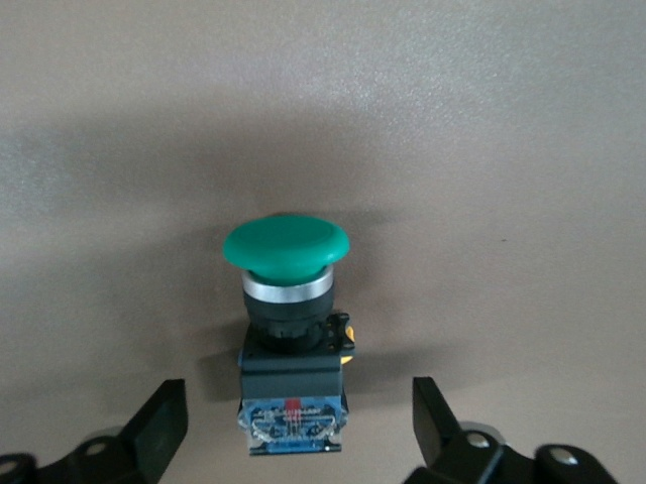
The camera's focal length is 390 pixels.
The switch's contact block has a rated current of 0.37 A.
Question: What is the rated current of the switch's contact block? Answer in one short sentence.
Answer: The contact block's rated current is 0.37 A.

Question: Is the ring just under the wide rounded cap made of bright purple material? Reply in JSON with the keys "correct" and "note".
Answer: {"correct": false, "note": "The ring under the cap is silver, not purple."}

Question: Judging from the image, how far is the spot at 517,75 from the spot at 392,377? (in mm)
Answer: 119 mm

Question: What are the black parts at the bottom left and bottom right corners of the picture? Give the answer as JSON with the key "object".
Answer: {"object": "gripper fingers"}

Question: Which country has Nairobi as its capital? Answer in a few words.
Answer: Kenya

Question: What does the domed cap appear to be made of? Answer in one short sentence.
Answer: The domed cap appears to be made of plastic.

